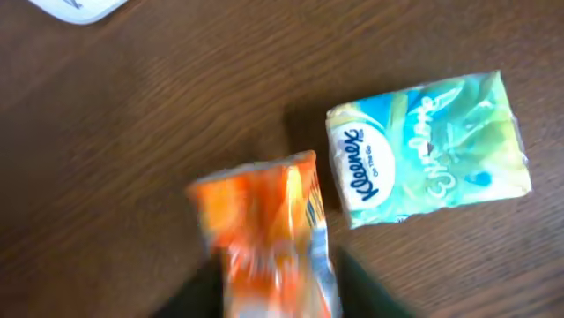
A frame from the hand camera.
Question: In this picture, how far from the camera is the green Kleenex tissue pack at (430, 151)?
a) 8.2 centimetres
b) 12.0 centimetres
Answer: b

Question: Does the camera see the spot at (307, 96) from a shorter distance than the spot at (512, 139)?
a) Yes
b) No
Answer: b

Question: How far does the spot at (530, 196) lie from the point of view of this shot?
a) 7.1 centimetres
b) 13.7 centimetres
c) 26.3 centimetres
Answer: b

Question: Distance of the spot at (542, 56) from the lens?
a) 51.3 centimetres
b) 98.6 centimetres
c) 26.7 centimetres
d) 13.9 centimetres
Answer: d

